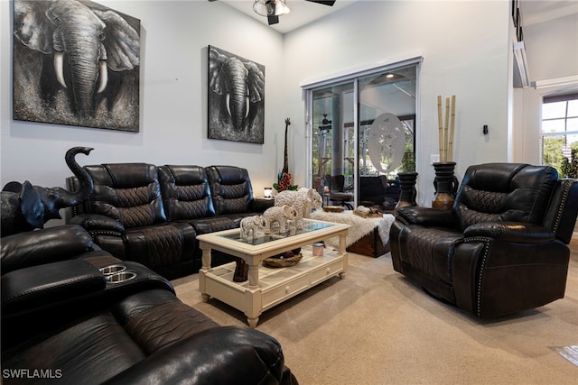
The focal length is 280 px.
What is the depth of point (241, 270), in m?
2.148
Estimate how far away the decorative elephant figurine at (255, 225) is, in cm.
224.0
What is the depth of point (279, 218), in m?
2.344
